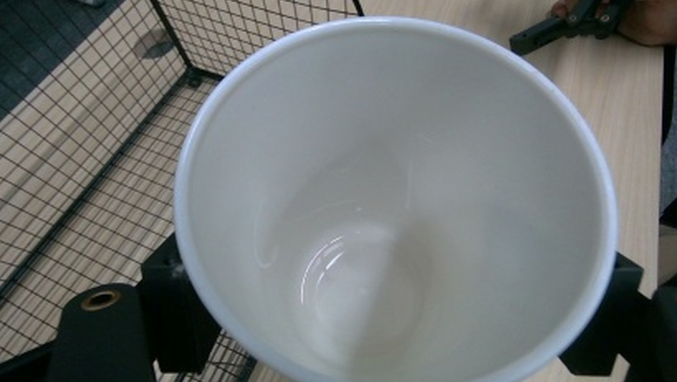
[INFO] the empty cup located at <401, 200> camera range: 10.1 centimetres
